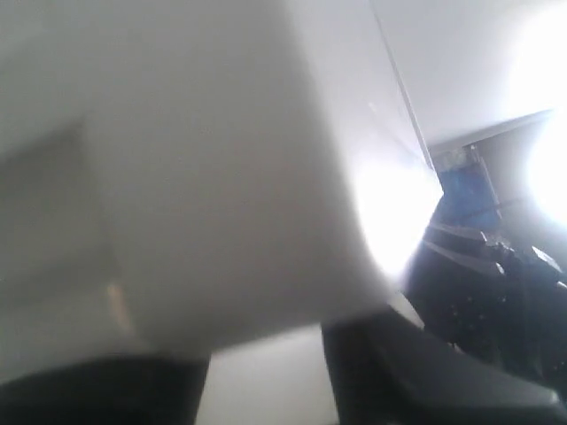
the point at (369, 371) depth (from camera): 7.6 cm
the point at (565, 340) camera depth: 24.6 cm
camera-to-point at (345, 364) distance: 9.6 cm
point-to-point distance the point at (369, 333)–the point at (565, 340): 22.7 cm
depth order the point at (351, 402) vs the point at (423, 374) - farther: The point at (351, 402)
